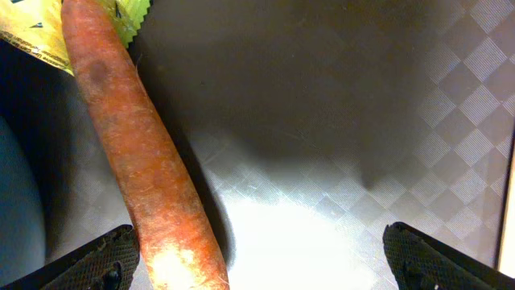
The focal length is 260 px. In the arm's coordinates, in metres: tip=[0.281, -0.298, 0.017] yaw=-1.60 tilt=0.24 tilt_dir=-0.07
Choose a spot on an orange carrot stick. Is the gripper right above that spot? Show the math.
Orange carrot stick: at (181, 253)
Where the gripper would land: (257, 209)
Error right in the picture ≈ -0.027 m
Error up in the picture ≈ -0.004 m
Picture right, in the arm's axes = (cos(yaw), sin(yaw)) = (cos(-1.60), sin(-1.60)) = (-0.029, -1.000)
Picture up, in the arm's axes = (-sin(yaw), cos(yaw)) = (1.000, -0.029)
Move = error right × picture right + error up × picture up = -0.027 × (-0.029, -1.000) + (-0.004) × (1.000, -0.029) = (-0.003, 0.027) m
Goal = tip + move = (0.281, -0.298) + (-0.003, 0.027) = (0.278, -0.271) m
Length of the move = √((-0.003)² + 0.027²) = 0.027 m
Lined up (within 0.02 m)? 0.027 ≥ 0.02, so no
